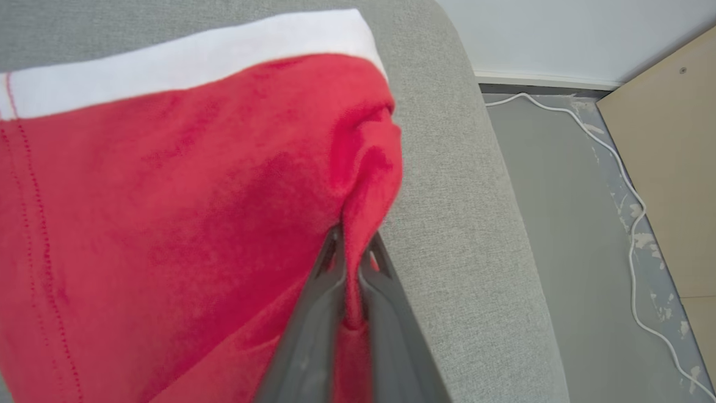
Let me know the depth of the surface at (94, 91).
About 171 millimetres.
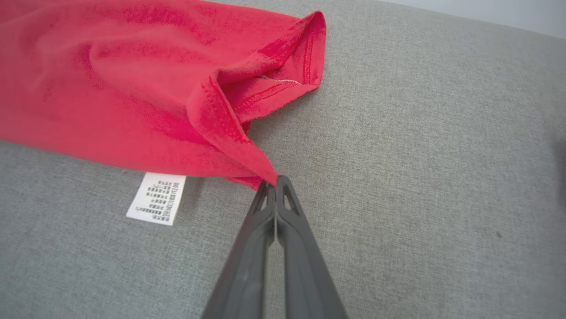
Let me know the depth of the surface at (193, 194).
About 139 millimetres.
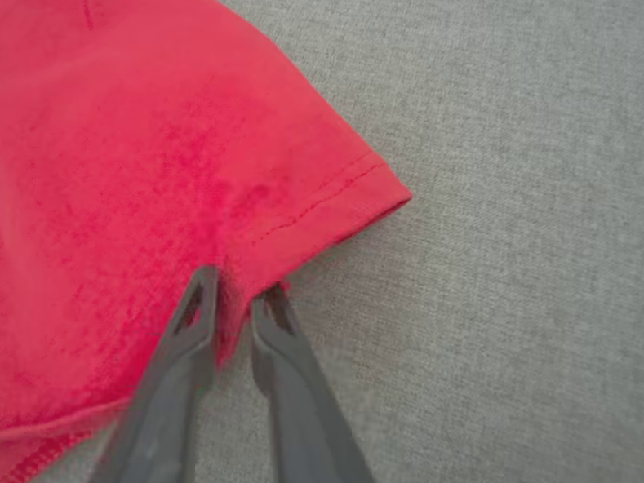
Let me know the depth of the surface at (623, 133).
About 150 millimetres.
